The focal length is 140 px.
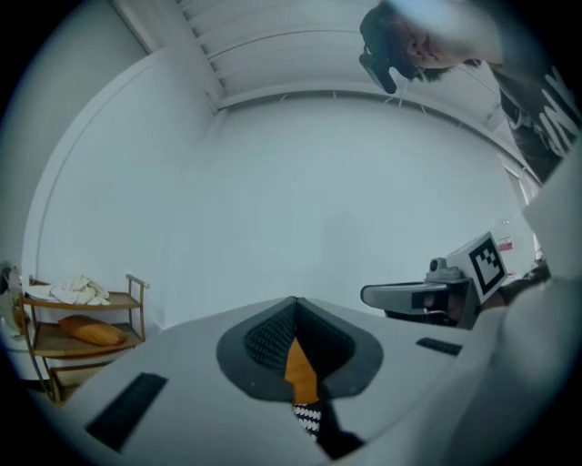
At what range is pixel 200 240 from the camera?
936 mm

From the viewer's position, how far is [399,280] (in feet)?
2.24

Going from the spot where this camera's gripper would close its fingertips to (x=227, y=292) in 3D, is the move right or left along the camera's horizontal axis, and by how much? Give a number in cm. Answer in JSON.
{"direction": "left", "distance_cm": 43.5}

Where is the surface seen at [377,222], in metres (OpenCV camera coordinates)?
(0.534, -0.065, 0.772)

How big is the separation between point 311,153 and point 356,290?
987 millimetres

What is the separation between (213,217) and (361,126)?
1.44 metres

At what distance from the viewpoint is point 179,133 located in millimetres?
879

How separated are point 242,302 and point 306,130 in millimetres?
1401

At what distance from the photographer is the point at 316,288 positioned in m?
0.76

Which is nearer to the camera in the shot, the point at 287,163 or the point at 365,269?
the point at 365,269

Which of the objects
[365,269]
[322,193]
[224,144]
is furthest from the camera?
[224,144]

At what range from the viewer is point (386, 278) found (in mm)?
702

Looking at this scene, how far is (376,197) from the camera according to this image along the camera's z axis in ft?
2.63

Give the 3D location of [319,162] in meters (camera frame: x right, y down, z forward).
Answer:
(0.199, -0.507, 0.913)

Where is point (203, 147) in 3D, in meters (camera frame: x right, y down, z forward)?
(-0.900, -0.866, 1.122)

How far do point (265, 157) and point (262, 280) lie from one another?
2.988ft

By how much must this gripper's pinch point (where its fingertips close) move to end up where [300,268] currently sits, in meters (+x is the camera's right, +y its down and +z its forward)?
(0.043, 0.159, 0.684)

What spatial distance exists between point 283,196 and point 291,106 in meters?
1.06

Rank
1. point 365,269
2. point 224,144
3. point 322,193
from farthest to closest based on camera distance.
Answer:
point 224,144
point 322,193
point 365,269

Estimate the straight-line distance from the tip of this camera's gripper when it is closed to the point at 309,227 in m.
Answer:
0.73

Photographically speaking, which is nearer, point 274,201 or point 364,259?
point 364,259

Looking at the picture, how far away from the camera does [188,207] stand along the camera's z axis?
3.326 ft

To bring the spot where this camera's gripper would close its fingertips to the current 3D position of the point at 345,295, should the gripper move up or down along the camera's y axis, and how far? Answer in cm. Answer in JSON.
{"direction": "down", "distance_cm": 30.9}

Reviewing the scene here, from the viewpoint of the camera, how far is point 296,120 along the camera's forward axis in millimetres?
1046

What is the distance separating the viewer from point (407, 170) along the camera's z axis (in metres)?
0.80

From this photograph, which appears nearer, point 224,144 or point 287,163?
point 287,163

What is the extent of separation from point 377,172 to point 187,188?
1583mm
